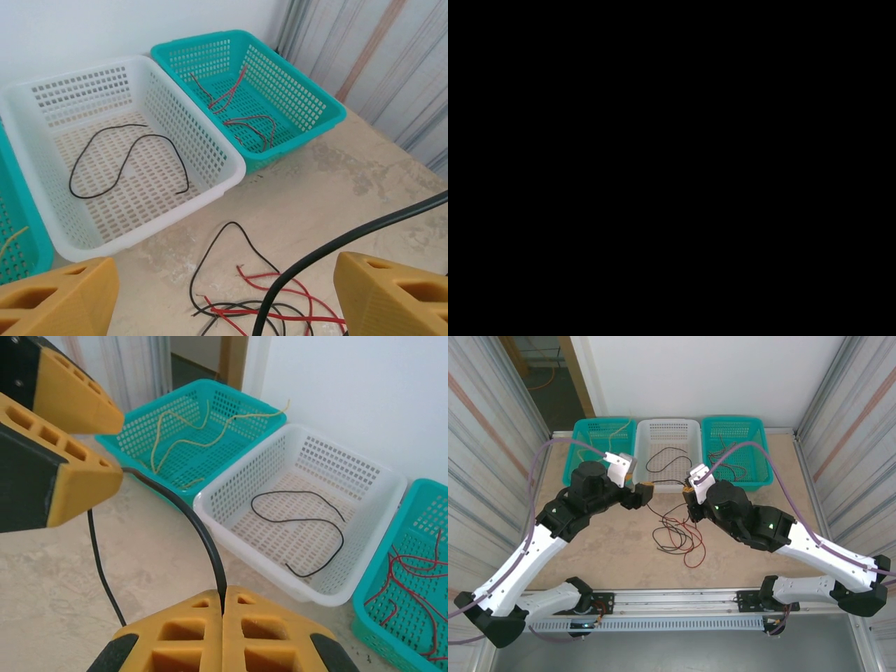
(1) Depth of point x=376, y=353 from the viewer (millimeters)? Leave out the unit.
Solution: 538
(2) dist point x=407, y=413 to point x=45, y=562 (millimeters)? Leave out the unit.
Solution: 742
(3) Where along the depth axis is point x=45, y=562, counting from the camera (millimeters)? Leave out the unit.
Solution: 463
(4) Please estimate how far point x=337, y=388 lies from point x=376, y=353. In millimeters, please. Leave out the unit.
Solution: 101
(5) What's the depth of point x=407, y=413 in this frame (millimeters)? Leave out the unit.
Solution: 560
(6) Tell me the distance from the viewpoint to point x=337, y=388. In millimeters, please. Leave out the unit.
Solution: 624
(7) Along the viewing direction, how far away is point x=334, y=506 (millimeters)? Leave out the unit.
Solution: 586
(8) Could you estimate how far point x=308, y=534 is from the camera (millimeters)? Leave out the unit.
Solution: 532
